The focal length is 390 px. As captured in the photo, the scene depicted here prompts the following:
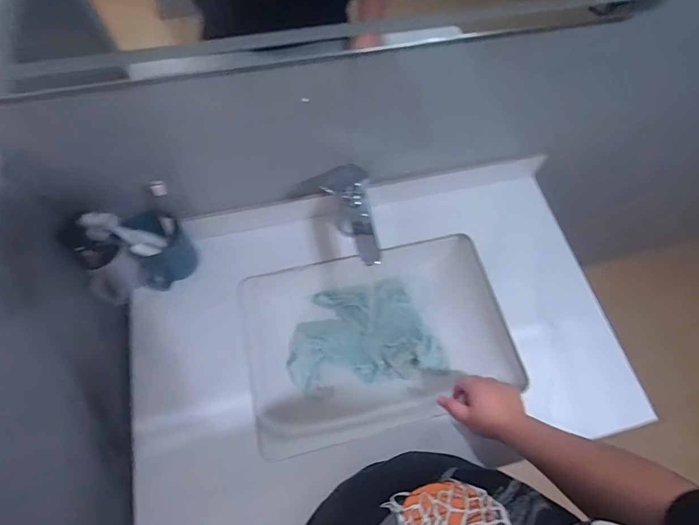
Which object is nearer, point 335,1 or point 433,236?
point 433,236

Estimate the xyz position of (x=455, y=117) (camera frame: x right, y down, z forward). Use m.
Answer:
(0.249, -0.340, 0.918)

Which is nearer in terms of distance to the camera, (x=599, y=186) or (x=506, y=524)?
(x=506, y=524)

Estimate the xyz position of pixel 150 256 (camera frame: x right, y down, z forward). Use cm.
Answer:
(-31.2, -0.9, 63.1)

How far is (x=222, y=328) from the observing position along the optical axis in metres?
0.67

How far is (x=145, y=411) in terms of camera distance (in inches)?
23.75

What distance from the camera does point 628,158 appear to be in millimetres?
688

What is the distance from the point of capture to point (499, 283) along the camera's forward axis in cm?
70.1

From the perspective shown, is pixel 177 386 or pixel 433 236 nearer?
pixel 177 386

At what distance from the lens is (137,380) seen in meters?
0.63

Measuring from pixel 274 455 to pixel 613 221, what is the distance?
2.520 ft

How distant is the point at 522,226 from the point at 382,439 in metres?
0.45

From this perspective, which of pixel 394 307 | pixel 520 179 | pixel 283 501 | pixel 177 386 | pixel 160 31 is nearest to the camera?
pixel 283 501

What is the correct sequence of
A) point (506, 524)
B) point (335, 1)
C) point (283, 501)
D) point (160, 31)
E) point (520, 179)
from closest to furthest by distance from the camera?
point (506, 524) → point (283, 501) → point (520, 179) → point (335, 1) → point (160, 31)

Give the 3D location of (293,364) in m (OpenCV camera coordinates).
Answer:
(-0.102, 0.190, 0.737)

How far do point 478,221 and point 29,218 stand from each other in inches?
26.80

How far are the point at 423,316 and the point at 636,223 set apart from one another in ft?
1.47

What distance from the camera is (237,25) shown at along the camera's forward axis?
896 millimetres

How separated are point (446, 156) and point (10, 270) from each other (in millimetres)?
875

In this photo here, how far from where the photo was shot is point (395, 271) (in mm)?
823

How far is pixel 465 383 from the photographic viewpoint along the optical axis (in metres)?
0.62

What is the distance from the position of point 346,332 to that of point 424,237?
242 mm

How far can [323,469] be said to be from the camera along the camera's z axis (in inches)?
23.01
